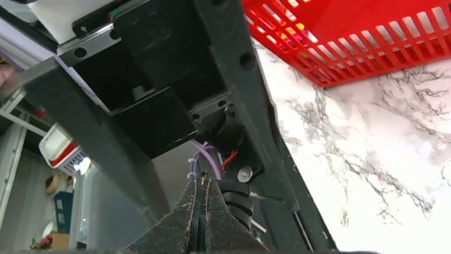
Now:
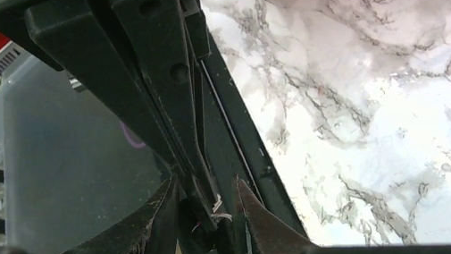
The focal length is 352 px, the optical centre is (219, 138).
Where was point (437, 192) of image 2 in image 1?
out of view
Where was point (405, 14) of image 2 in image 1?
out of view
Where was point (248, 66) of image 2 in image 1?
[310, 154]
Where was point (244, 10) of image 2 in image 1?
[305, 103]
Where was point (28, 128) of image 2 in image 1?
[111, 206]
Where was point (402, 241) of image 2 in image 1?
out of view
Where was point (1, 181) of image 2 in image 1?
out of view
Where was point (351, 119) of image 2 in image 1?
[413, 204]
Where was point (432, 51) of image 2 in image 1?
out of view
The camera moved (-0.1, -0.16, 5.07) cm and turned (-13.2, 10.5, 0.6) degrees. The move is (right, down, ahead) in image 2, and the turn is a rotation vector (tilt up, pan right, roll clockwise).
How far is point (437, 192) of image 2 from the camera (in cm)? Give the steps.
Match in image 1: out of view, so can't triangulate
Depth by eye: about 32.8 cm
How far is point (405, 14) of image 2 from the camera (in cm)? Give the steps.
Match in image 1: out of view, so can't triangulate
Depth by eye: about 39.3 cm
